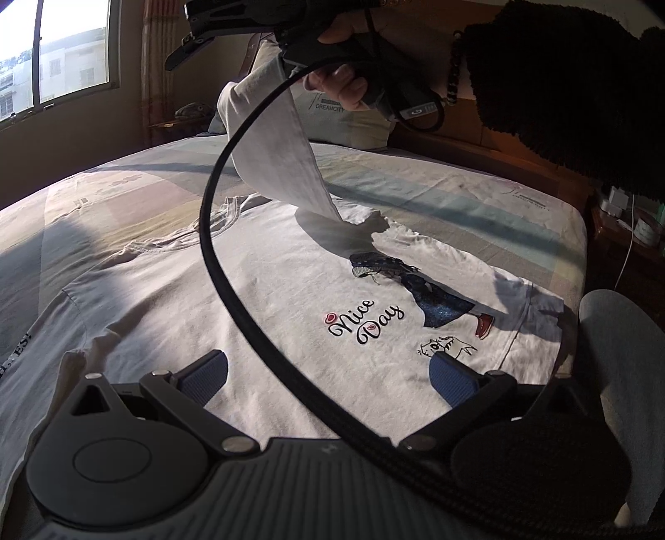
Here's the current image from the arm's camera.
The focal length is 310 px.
Q: The spot at 263,234 is how far from the camera?
A: 44.3cm
Q: The spot at 401,427 is how far from the camera?
A: 20.6cm
Q: The spot at 294,38 is how far from the camera?
A: 19.1cm
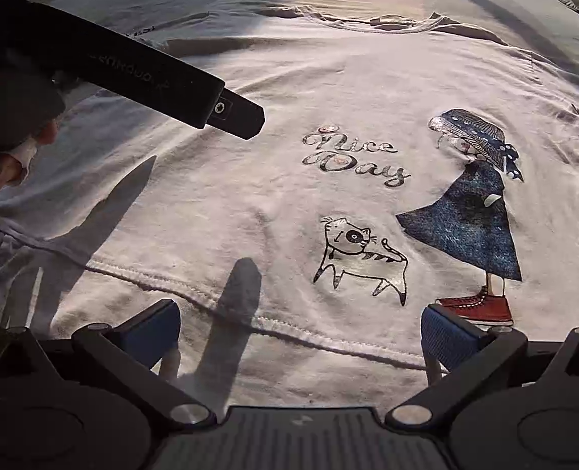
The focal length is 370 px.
Q: The spot at 184,214 is how far from the camera?
A: 21.1cm
Q: The spot at 449,258 is how far from the camera?
A: 18.3cm
Q: The spot at 545,113 is how far from the camera?
A: 27.6cm
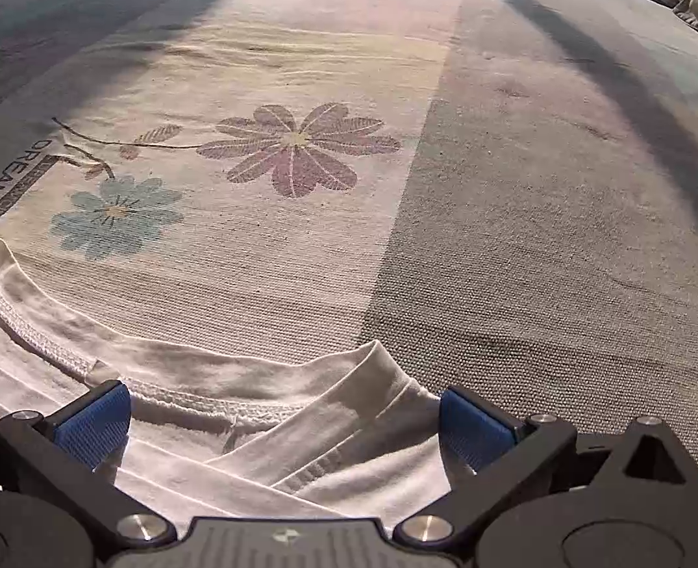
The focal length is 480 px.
Q: The spot at 272,52 is how far from the camera?
A: 36.4cm
Q: The spot at 78,277 is how far from the camera?
A: 19.1cm
Q: The spot at 10,427 is how far from the camera?
A: 7.0cm
